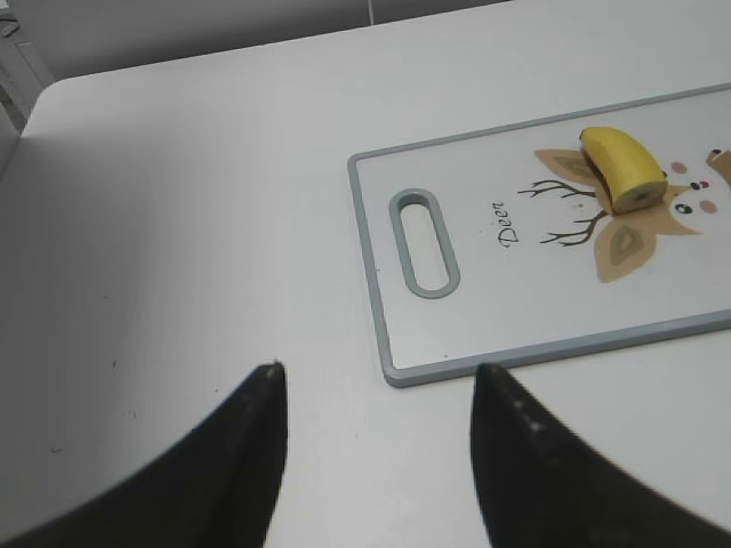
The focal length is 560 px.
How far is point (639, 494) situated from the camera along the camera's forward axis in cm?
7.2

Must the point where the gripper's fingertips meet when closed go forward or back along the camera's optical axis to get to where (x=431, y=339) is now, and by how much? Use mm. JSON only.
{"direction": "forward", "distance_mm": 251}

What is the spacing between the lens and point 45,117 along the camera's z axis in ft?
1.907

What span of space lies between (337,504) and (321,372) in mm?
82

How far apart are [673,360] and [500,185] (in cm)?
17.8

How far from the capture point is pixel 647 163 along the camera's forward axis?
40.9 cm

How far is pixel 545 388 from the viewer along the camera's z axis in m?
0.349

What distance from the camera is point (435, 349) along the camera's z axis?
0.365 meters

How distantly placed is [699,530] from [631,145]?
40.9 centimetres

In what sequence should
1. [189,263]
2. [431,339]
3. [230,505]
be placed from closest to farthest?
[230,505] → [431,339] → [189,263]

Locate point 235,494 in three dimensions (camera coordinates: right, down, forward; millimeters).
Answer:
(-20, 35, 84)

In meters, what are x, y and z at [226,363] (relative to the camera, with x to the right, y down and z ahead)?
(-0.096, 0.072, 0.380)

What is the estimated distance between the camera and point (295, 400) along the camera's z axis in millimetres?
358

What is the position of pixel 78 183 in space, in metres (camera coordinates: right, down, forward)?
(-0.263, -0.066, 0.510)

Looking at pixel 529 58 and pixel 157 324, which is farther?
pixel 529 58

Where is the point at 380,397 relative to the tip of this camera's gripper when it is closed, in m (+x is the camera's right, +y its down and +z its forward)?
(0.005, 0.057, 0.234)

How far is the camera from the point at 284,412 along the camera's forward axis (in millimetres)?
118

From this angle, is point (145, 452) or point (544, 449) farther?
point (145, 452)

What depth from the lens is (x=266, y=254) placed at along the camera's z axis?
1.437 feet

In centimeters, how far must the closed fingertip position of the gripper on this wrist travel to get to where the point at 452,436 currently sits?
23.2

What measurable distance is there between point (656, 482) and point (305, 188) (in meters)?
0.327

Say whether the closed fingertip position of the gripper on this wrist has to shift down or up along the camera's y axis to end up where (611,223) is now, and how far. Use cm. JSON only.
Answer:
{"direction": "up", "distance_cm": 5.7}

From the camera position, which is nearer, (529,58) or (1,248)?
(1,248)

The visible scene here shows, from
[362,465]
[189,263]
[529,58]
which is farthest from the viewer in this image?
[529,58]

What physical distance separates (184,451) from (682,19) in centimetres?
66.8

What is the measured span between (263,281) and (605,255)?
0.249 meters

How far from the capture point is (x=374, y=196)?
45.9cm
